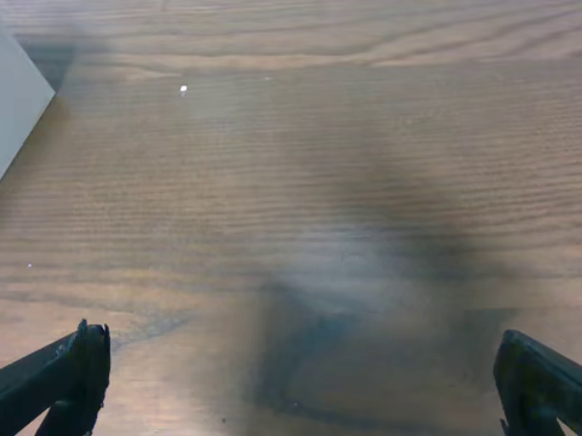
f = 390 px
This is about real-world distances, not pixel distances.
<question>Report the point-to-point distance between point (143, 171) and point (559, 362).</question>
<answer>23.0cm</answer>
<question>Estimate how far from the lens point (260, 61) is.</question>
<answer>29.1cm</answer>
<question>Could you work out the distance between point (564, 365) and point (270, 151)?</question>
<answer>19.7cm</answer>
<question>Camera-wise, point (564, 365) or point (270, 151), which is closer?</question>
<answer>point (564, 365)</answer>
